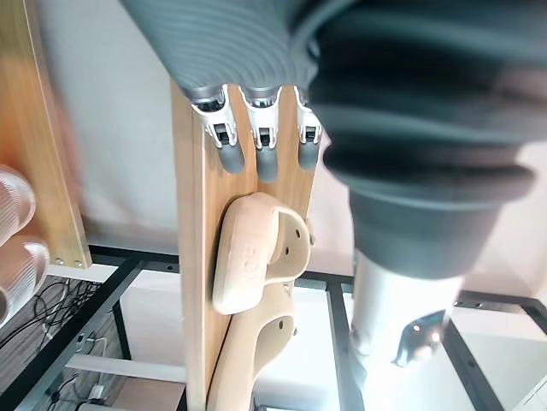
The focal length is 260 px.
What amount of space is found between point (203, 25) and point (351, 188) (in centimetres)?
5.0

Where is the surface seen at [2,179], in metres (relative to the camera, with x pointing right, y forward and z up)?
(-0.352, 0.322, 0.042)

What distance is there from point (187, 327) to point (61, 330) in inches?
10.97

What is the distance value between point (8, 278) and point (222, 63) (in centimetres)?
42.4

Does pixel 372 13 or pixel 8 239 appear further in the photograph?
pixel 8 239

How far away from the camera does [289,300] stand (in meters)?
0.300

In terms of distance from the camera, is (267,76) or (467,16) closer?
(467,16)

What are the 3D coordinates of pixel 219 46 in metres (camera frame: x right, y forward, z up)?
(-0.015, 0.062, 0.040)

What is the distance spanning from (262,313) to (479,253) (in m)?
0.231

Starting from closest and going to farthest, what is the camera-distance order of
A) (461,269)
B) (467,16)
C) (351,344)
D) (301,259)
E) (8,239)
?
(467,16), (461,269), (351,344), (301,259), (8,239)

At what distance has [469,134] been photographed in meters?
0.046

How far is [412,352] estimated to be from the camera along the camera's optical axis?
8.0cm

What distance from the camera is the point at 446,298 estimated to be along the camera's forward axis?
0.066 metres

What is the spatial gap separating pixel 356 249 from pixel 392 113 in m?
0.041

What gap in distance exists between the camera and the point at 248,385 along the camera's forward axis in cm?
20.4

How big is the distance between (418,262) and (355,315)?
3.7cm

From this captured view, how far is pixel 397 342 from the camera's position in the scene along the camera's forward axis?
0.081 metres

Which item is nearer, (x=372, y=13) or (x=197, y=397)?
(x=372, y=13)

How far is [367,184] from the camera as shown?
5.5 centimetres

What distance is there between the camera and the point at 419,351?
0.258 feet

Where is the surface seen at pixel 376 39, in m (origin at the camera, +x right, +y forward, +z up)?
(0.016, 0.044, 0.029)

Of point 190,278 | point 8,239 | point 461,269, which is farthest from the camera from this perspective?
point 8,239

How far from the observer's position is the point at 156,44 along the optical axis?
0.065 meters
